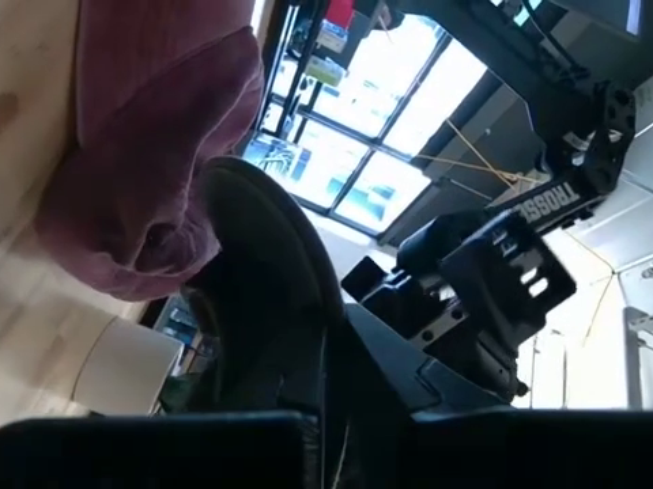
how far away is the spot at <421, 332> from the camera in this shot
In centimeters, please. A rough figure will do. 27 cm.
The spot at <65, 420> from the spot at <110, 243>, distance in centimeters? A rough figure will do. 22 cm.
how far past the spot at <110, 243> is the spot at <474, 112>, depth-wise
In centimeters, please. A rough figure will do. 267 cm.
Please report the distance between the lens and the spot at <65, 420>. In centimeters, please. A rough figure will do. 3 cm.
What's the range from the camera to the spot at <310, 262> in centimeters? A rough figure will do. 11 cm.
10 cm: is the spot at <46, 193> farther than that from the camera? Yep.
How far does the camera sit from the spot at <367, 163> in centimeters? A rough figure will do. 337 cm.
